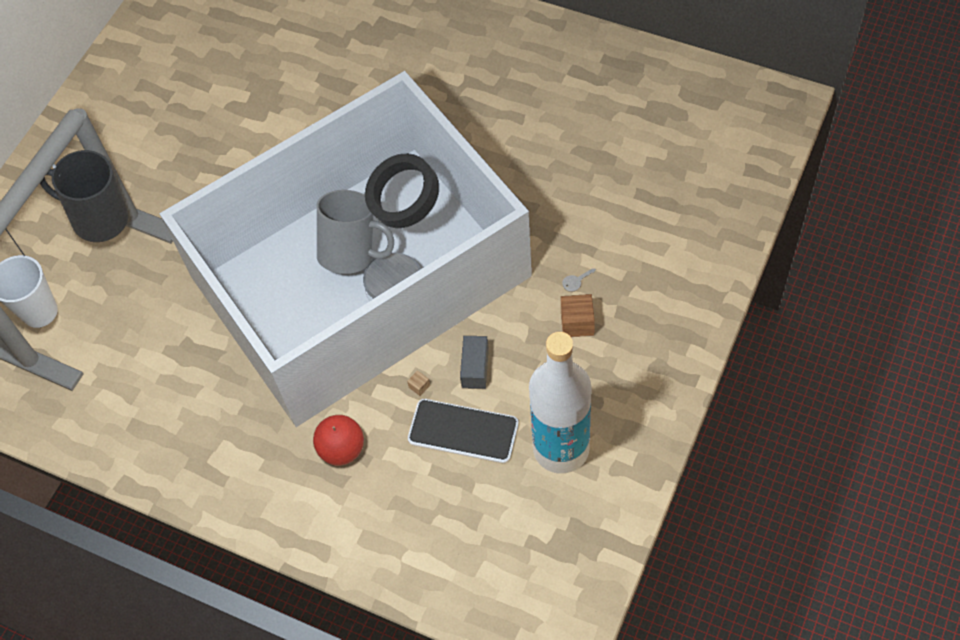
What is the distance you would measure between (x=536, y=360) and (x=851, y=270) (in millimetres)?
1088

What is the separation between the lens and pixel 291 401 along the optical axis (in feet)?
5.715

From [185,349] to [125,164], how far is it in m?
0.352

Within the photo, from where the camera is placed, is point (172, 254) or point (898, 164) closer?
point (172, 254)

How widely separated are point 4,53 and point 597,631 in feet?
3.960

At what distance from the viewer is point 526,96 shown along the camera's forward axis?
205.4cm

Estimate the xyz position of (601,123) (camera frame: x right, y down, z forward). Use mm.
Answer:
(187, -302, 2020)

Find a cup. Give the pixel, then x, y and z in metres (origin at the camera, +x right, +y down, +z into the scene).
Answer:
(22, 284), at (-0.630, -0.049, 1.810)

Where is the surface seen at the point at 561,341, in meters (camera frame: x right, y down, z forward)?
(0.093, 0.025, 1.504)

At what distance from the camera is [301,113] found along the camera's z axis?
2.065m

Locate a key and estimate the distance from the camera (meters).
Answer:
(575, 281), 1.885 meters

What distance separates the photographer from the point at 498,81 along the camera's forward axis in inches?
81.56

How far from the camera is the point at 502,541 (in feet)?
5.605

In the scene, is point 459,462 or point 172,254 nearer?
point 459,462

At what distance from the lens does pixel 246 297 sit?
6.252 feet

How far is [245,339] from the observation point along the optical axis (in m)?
1.715

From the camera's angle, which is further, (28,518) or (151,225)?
(151,225)

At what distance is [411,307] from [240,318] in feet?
0.738

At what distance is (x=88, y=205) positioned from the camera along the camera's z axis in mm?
1751
